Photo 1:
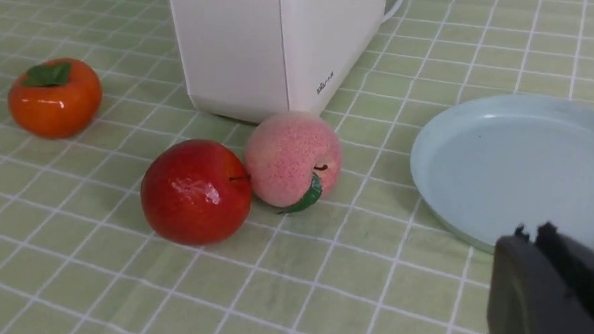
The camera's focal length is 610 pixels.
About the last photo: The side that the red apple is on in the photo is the left.
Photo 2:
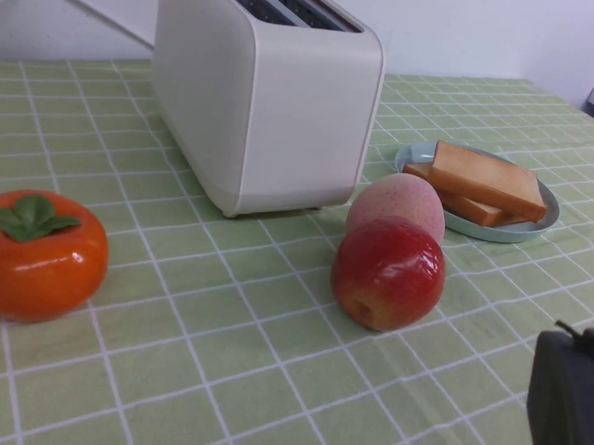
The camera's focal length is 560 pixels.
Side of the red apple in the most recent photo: right.
